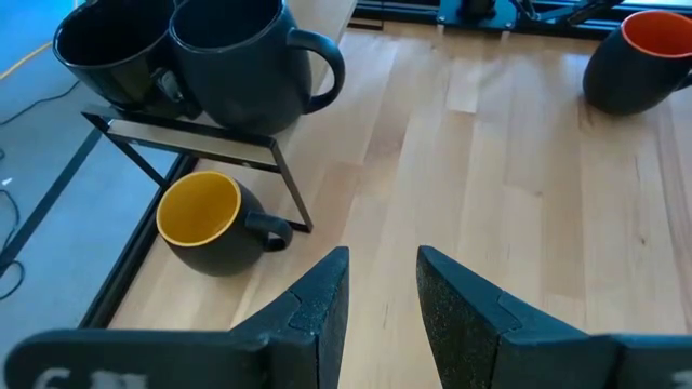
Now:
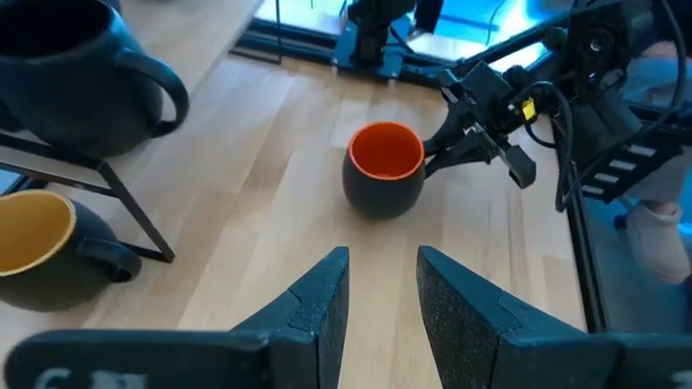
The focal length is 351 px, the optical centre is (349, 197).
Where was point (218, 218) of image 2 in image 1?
[346, 190]
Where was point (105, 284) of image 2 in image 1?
[260, 253]
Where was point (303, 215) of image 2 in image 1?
[428, 183]
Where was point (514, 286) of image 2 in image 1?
[676, 251]
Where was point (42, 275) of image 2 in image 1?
[220, 245]
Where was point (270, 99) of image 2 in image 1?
[379, 67]
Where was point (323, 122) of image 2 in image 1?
[436, 86]
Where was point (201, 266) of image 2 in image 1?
[337, 235]
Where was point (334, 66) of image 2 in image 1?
[440, 24]
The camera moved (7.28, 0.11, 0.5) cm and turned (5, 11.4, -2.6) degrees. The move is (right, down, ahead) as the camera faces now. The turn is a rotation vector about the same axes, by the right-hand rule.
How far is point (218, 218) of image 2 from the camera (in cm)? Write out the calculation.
Match in image 1: (346, 190)
Lens distortion: small
Corrected for the turn = (346, 190) rotated by (-5, -11.4, 2.6) degrees = (275, 219)
Disparity in x = 275 - 218 = 57 px
Pixels from centre = 275 - 349 = -74 px
Depth = (focal length * move right - pixels from centre * move ahead) / disparity = (351 * 7.28 - (-74) * 0.5) / 57 = (2555.28 - (-37)) / 57 = 2592.28 / 57 = 45.5 cm
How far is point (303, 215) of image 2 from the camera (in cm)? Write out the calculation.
Match in image 1: (428, 183)
Lens distortion: small
Corrected for the turn = (428, 183) rotated by (-5, -11.4, 2.6) degrees = (357, 216)
Disparity in x = 357 - 303 = 54 px
Pixels from centre = 357 - 349 = 8 px
Depth = (focal length * move right - pixels from centre * move ahead) / disparity = (351 * 7.28 - 8 * 0.5) / 54 = (2555.28 - 4) / 54 = 2551.28 / 54 = 47.2 cm
